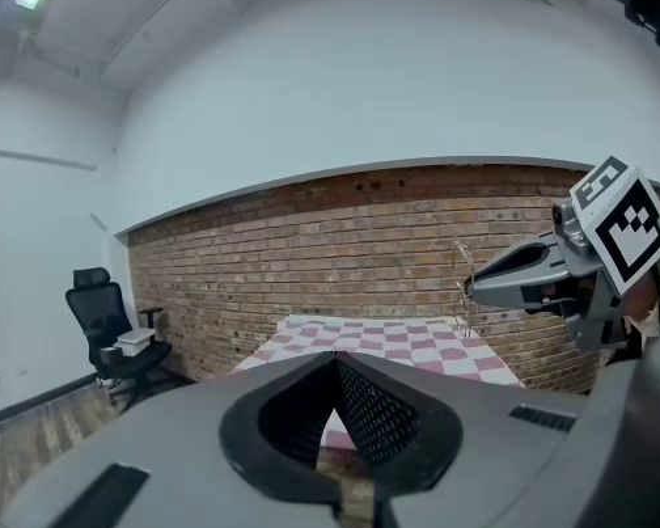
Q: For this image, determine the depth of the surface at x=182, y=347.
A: 1394 mm.
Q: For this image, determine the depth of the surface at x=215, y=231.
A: 1145 mm.
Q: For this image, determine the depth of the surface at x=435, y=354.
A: 559 mm.
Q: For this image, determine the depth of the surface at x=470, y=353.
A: 521 mm.
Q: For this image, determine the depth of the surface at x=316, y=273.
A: 987 mm.
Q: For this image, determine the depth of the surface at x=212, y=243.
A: 1160 mm.
